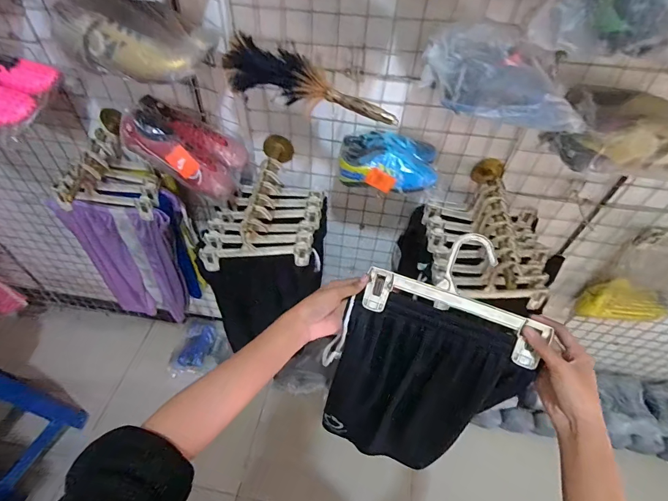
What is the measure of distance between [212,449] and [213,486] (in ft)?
0.372

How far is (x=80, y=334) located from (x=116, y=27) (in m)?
1.503

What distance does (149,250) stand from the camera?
974mm

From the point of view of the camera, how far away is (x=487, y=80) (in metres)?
0.533

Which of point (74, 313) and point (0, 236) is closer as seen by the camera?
point (0, 236)

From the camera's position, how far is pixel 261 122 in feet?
2.774

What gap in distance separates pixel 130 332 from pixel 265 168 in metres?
1.248

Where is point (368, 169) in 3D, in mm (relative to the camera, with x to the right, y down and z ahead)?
(67, -159, 702)

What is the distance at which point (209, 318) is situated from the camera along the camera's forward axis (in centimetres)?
149.6

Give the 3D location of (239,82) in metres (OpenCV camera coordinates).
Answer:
(-0.172, -0.304, 0.638)

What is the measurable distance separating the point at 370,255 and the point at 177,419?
0.783 m

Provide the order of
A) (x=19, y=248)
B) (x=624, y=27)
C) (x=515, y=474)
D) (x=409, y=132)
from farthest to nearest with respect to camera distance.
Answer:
(x=19, y=248), (x=515, y=474), (x=409, y=132), (x=624, y=27)

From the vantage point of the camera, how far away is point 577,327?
126.5 cm

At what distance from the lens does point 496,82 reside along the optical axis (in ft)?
1.758

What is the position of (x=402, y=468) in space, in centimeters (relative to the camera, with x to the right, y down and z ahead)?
(24.6, 78.7, 128.4)

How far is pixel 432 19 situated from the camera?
2.034ft

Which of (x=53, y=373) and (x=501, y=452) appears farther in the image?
(x=53, y=373)

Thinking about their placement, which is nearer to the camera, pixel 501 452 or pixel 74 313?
pixel 501 452

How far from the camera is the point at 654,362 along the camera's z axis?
52.62 inches

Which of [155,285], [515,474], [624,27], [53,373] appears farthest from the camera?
[53,373]

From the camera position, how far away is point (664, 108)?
0.558 metres

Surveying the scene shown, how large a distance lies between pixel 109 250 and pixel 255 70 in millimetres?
694

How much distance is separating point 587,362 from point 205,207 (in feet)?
3.170
